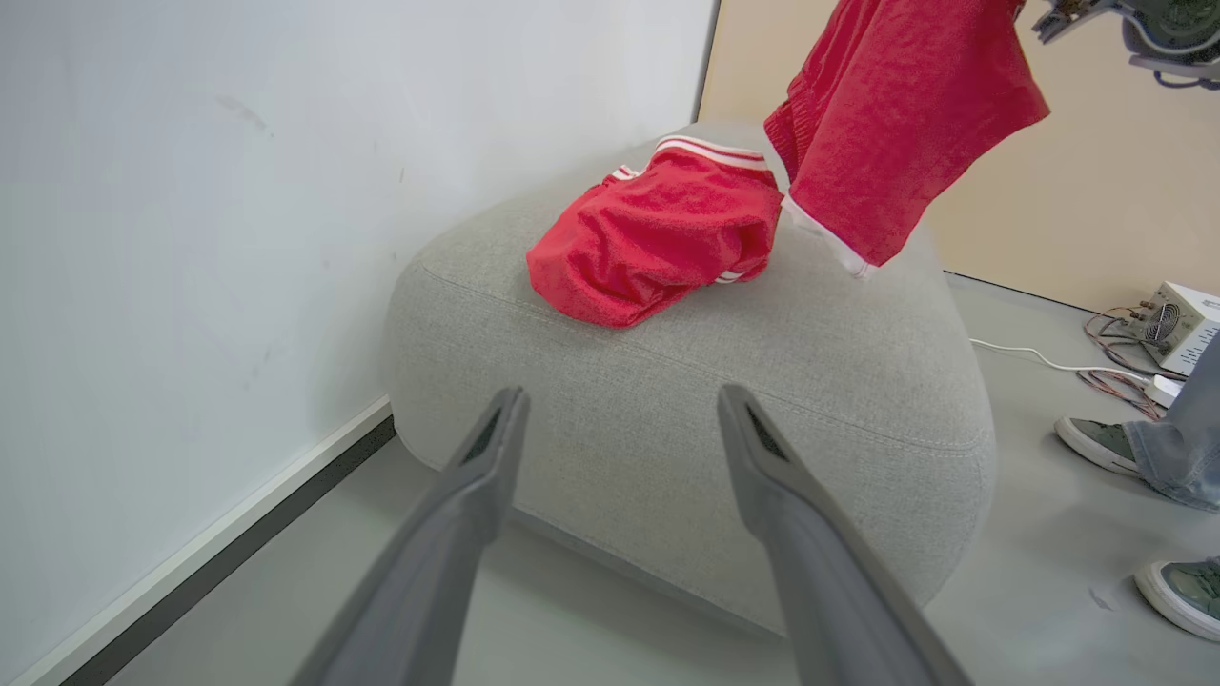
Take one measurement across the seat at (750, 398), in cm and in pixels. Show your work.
Actual size ≈ 52.3 cm
Edge pixels: (394, 289), (994, 474)
Size in pixels = √((994 - 394)² + (474 - 289)²) = 628 px
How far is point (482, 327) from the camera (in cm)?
39.9
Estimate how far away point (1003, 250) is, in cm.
138.4
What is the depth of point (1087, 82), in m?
1.113
